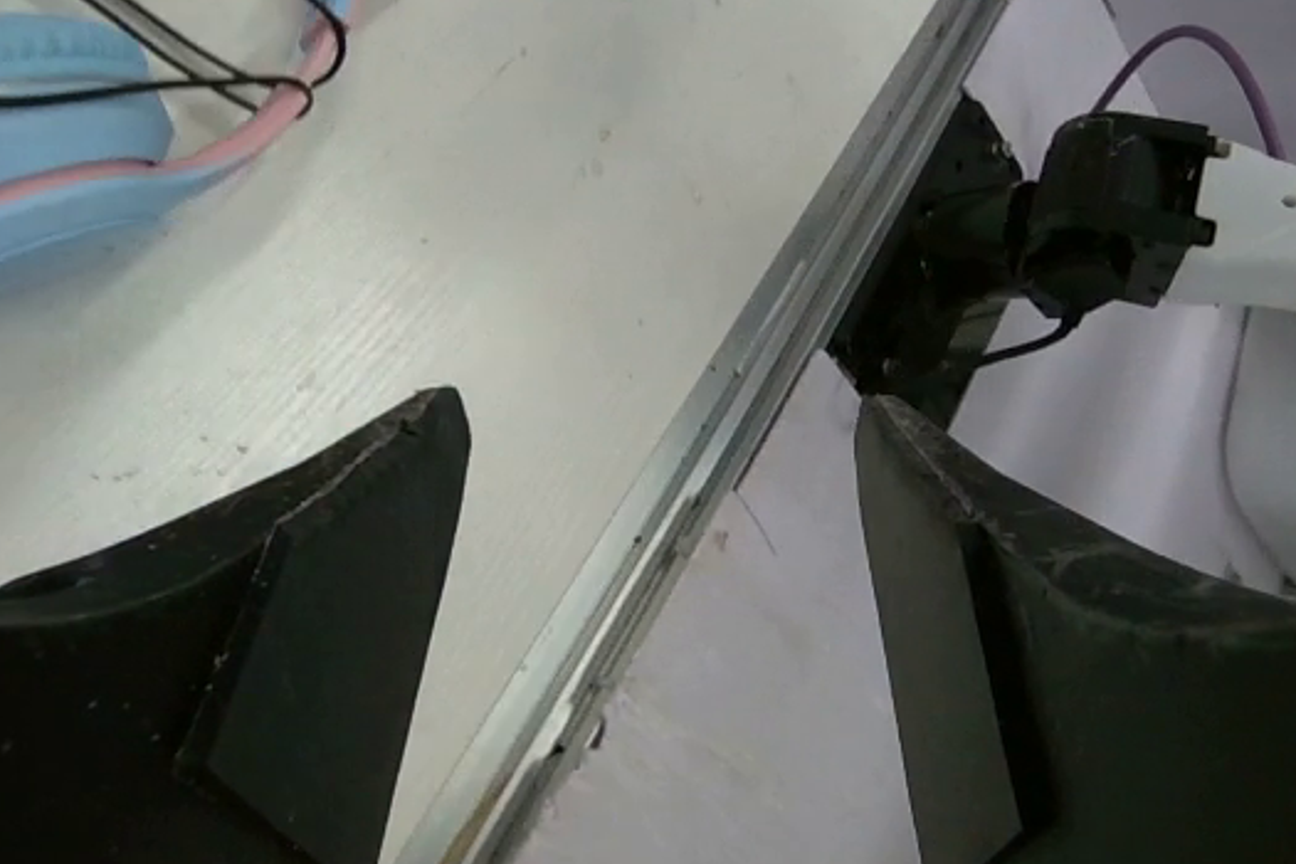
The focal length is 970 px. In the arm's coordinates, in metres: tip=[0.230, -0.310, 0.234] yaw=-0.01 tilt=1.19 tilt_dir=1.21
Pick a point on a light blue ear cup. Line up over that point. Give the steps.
Light blue ear cup: at (1, 53)
Going straight down, the gripper lands at: (239, 444)
Error right in the image ≈ -0.079 m
Error up in the image ≈ 0.087 m
Image right, in the arm's axes = (cos(yaw), sin(yaw)) = (cos(-0.01), sin(-0.01)) = (1.000, -0.010)
Image up, in the arm's axes = (-sin(yaw), cos(yaw)) = (0.010, 1.000)
Move = error right × image right + error up × image up = -0.079 × (1.000, -0.010) + 0.087 × (0.010, 1.000) = (-0.078, 0.088) m
New position = tip + move = (0.230, -0.310) + (-0.078, 0.088) = (0.152, -0.222) m
Length of the move = √((-0.078)² + 0.088²) = 0.118 m
Already lined up (within 0.02 m)? 0.118 ≥ 0.02, so no
